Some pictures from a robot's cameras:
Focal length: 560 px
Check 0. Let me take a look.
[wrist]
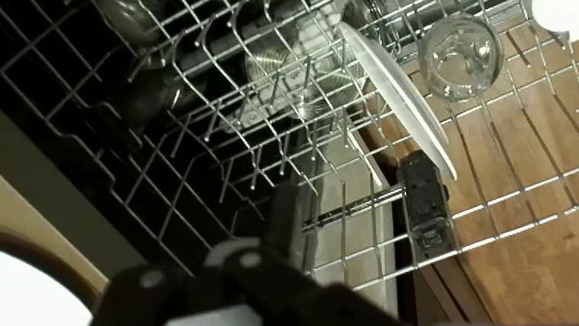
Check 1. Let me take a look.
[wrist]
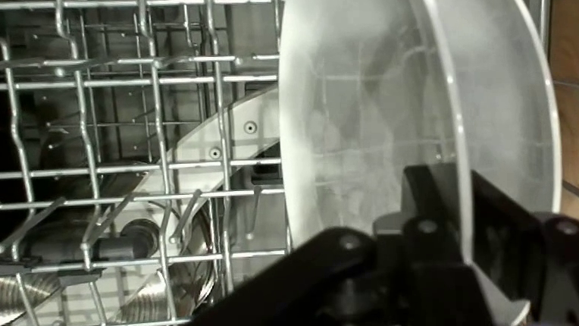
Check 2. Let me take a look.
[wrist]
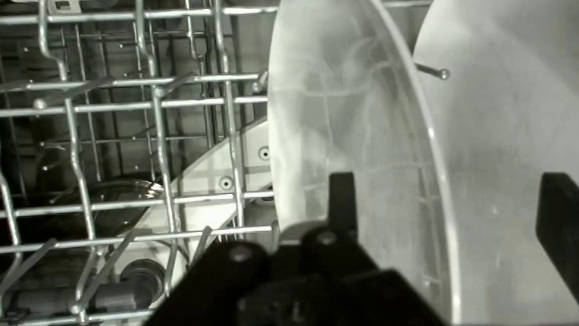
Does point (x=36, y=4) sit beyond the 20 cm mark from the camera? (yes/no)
Yes
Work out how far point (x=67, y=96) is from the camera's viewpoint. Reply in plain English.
From the lens, point (x=67, y=96) is about 31.9 cm away.
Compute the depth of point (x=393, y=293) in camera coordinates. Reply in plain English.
Looking through the camera, point (x=393, y=293) is about 9.6 cm away.
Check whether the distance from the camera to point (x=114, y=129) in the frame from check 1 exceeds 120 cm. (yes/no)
No
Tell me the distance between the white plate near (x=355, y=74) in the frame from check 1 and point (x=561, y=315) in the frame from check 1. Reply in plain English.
Going straight from the white plate near (x=355, y=74) in the frame from check 1 to point (x=561, y=315) in the frame from check 1 covers 15.4 cm.
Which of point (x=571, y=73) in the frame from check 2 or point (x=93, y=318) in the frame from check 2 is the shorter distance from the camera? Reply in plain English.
Comparing point (x=571, y=73) in the frame from check 2 and point (x=93, y=318) in the frame from check 2, the smaller distance from the camera belongs to point (x=571, y=73) in the frame from check 2.
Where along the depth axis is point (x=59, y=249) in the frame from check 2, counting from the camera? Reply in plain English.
The depth at point (x=59, y=249) in the frame from check 2 is 34.1 cm.
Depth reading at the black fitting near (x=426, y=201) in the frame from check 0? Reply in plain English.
Relative to the camera, the black fitting near (x=426, y=201) in the frame from check 0 sits at a depth of 63.4 cm.
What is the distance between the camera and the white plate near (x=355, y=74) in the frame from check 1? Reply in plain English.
The white plate near (x=355, y=74) in the frame from check 1 sits 23.3 cm from the camera.
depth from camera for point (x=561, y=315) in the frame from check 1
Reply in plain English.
The distance between the lens and point (x=561, y=315) in the frame from check 1 is 9.5 cm.
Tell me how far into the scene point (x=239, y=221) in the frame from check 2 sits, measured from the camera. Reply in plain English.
Point (x=239, y=221) in the frame from check 2 sits 34.2 cm from the camera.
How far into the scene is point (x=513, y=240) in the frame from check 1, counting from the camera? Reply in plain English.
The camera sees point (x=513, y=240) in the frame from check 1 at a depth of 12.4 cm.
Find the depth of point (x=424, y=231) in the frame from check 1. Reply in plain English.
The camera is separated from point (x=424, y=231) in the frame from check 1 by 12.5 cm.
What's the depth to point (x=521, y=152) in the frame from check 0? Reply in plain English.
The distance between the lens and point (x=521, y=152) in the frame from check 0 is 141.9 cm.
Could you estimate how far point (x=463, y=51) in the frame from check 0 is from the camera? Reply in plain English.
Point (x=463, y=51) in the frame from check 0 appears at a camera distance of 47.7 cm.
